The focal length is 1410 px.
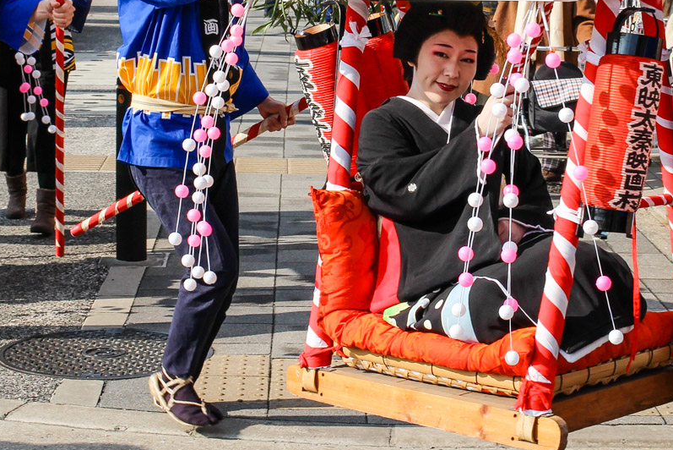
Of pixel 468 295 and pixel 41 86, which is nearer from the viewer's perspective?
pixel 468 295

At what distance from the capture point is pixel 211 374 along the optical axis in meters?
5.72

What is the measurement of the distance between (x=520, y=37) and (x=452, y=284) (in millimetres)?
969

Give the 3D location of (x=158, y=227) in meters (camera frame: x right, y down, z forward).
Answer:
(-1.03, 0.01, 8.32)

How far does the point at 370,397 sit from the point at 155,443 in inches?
45.4

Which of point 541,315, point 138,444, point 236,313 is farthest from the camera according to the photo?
point 236,313

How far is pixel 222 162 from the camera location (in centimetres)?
503

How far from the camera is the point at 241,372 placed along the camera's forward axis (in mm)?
5738

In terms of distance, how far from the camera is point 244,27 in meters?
4.71

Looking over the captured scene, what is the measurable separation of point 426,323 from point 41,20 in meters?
2.65

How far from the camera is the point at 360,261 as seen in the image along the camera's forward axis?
4.47m

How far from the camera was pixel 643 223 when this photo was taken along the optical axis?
8348 mm

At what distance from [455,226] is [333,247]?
40cm

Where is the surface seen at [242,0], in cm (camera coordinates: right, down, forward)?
(-31, -73, 461)

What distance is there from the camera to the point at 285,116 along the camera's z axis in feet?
17.7

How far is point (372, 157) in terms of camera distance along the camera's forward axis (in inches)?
171

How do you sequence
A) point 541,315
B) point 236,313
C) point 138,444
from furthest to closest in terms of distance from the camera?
point 236,313
point 138,444
point 541,315

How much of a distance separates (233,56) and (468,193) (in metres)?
0.96

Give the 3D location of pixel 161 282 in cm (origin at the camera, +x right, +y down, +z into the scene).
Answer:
(-85, 27, 704)

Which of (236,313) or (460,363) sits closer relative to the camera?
(460,363)

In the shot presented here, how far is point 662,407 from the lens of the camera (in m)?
5.41

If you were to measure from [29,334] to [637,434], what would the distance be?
8.77 feet
